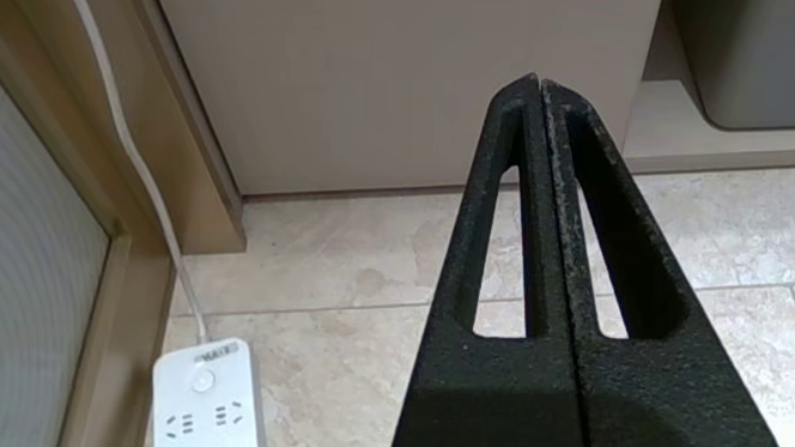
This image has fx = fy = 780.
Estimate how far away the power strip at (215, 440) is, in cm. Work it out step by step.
Physical span ≈ 9.5 cm
Opposite edges: (154, 443), (261, 438)
Span in the image = √((261 − 154)² + (443 − 438)²) = 107 px
Depth = focal length × physical span / span in the image = 780 × 9.5 / 107 = 69.3 cm
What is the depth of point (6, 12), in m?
0.504
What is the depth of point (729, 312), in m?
0.785
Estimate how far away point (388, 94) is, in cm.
71.4
